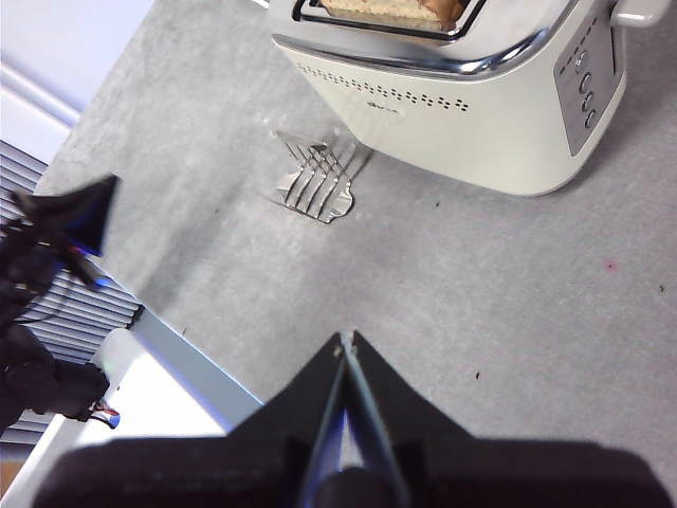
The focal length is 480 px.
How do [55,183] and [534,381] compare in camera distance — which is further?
[55,183]

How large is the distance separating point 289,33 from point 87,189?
297mm

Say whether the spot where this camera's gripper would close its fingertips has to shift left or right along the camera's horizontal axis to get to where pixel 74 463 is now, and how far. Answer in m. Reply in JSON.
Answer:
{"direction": "left", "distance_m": 0.032}

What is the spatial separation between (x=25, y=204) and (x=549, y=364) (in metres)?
0.513

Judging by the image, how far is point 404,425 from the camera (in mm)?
82

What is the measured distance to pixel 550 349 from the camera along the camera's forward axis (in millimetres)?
369

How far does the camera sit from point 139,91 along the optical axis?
82.7cm

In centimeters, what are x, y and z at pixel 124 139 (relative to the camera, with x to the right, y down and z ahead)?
(-36.9, -18.8, 79.4)

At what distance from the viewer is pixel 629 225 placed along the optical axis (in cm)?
37.3

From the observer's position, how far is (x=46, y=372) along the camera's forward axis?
1.677ft

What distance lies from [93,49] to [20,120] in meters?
0.270

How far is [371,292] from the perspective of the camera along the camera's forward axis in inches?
18.29

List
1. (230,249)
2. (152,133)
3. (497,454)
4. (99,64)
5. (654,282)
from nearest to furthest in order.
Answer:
(497,454), (654,282), (230,249), (152,133), (99,64)

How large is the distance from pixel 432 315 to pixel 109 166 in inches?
24.45

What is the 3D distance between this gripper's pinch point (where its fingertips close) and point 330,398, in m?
0.030

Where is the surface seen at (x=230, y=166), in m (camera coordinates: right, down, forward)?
(-0.156, -0.115, 0.638)

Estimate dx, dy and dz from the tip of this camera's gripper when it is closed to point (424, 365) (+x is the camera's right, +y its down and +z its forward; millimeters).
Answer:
(66, 69, 290)

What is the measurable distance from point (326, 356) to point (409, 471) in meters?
0.048

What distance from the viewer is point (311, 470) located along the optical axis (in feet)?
0.251

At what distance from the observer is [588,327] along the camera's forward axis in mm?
362

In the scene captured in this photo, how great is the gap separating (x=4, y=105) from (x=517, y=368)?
55.36 inches

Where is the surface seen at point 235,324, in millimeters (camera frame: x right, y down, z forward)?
(-125, 81, 535)

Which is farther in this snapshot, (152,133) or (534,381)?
(152,133)

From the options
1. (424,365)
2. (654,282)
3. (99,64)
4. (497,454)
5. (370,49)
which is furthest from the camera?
(99,64)

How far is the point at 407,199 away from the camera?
482 millimetres

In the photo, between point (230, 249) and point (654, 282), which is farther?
point (230, 249)

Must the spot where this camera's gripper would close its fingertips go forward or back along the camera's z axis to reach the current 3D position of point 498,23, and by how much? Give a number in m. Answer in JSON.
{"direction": "forward", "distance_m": 0.152}
